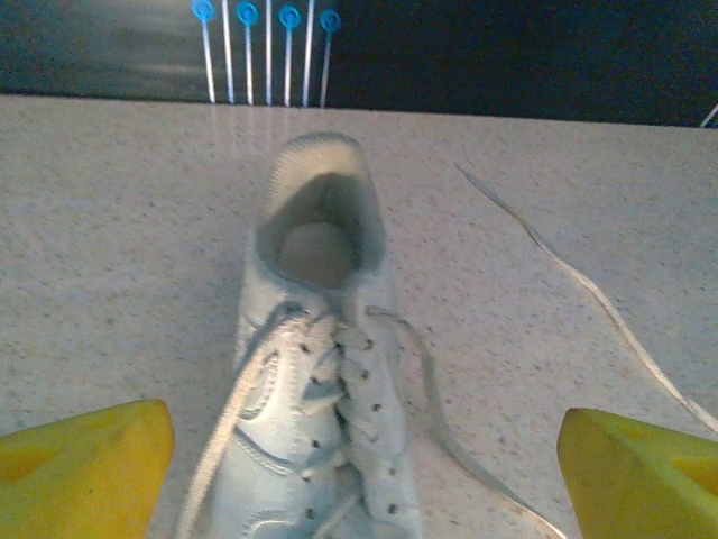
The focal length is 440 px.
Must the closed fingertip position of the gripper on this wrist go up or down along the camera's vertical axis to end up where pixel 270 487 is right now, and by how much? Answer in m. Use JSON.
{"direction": "down", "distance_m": 0.056}

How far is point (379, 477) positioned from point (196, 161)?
0.310m

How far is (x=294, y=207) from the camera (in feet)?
0.788

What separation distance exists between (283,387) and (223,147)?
27.6cm

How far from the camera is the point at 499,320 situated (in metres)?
0.324

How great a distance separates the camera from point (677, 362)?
327 millimetres

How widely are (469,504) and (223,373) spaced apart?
0.530 ft

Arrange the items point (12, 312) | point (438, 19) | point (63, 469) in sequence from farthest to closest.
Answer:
point (438, 19)
point (12, 312)
point (63, 469)

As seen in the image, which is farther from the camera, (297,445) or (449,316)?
(449,316)

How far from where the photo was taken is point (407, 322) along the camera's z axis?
0.308 metres

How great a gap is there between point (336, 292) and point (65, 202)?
26.3cm

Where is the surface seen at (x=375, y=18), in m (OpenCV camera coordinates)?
(0.015, -0.230, 0.398)

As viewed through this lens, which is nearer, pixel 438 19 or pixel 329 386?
pixel 329 386

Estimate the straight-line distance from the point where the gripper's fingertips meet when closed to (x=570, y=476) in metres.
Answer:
0.044

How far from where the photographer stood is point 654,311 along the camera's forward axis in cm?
35.4

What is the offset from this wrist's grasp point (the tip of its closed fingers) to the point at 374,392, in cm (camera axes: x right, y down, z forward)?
(0.5, 1.6, 8.6)

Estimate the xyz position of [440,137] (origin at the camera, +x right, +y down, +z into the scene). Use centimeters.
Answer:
(8.5, -13.7, 45.7)

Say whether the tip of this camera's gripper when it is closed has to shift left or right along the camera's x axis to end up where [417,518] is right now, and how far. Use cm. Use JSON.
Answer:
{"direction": "right", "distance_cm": 2.3}

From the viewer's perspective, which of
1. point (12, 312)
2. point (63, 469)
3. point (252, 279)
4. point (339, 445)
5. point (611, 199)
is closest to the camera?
point (63, 469)

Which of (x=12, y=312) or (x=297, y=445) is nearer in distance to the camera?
(x=297, y=445)

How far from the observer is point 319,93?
0.446m

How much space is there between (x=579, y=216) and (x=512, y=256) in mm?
102

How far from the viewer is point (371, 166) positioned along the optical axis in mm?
409

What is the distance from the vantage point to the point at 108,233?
0.316 meters

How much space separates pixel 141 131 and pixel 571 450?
41.4 cm

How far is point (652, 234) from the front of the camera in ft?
1.366

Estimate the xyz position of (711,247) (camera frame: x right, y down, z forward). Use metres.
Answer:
(0.341, -0.021, 0.418)
